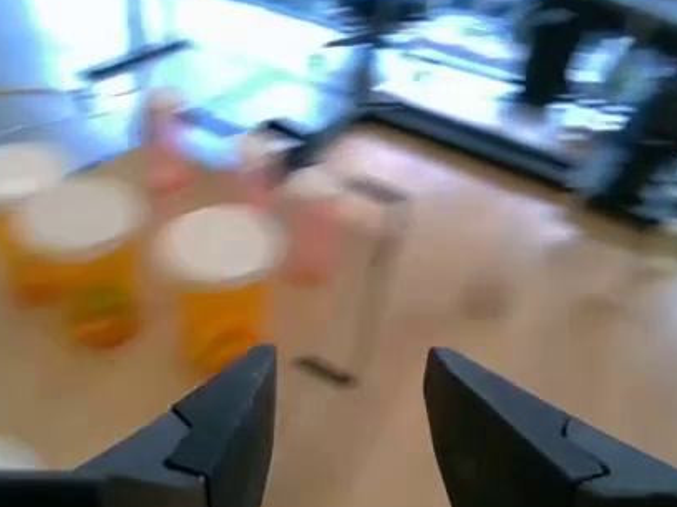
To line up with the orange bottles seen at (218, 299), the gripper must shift left.
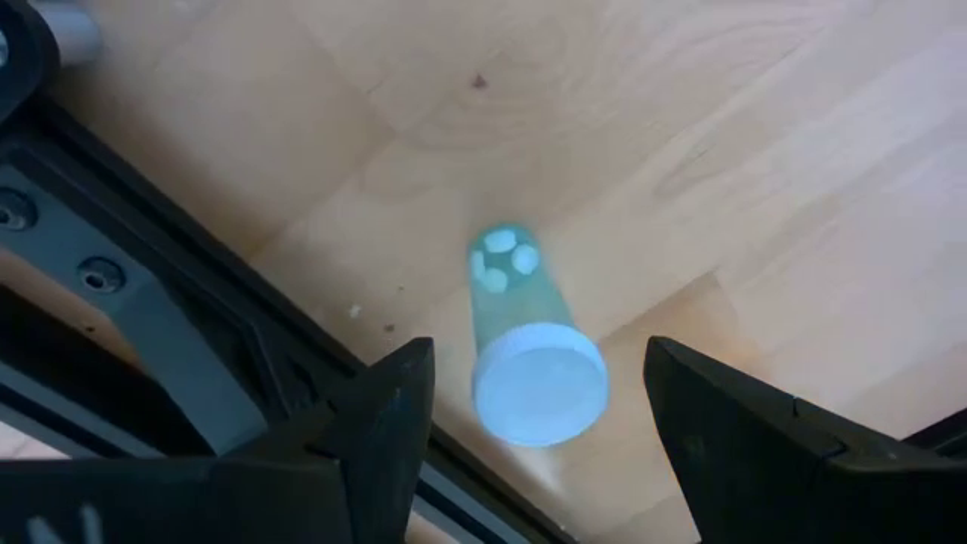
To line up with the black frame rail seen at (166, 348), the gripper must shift left.
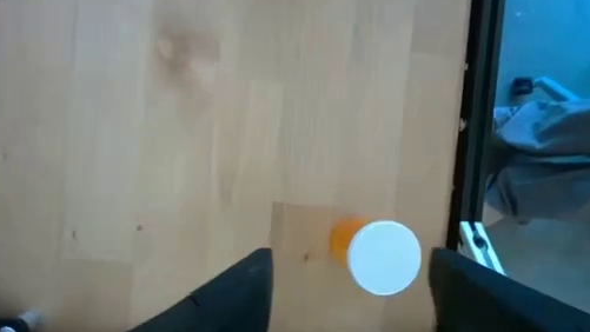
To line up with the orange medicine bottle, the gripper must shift right.
